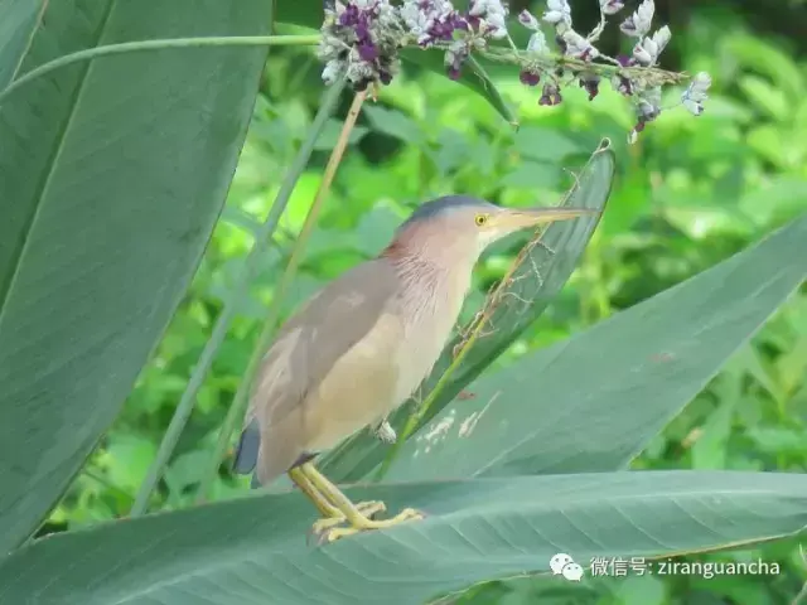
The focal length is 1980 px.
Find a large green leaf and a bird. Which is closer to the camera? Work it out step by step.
Large green leaf: at (506, 313), depth ≈ 114.0 cm
Bird: at (367, 352), depth ≈ 98.6 cm
Depths: 98.6 < 114.0
Closer to the camera: bird
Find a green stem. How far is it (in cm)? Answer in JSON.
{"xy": [236, 299], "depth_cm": 103.6}
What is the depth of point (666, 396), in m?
1.204
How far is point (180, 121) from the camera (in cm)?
101.6
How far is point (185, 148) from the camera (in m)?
1.021
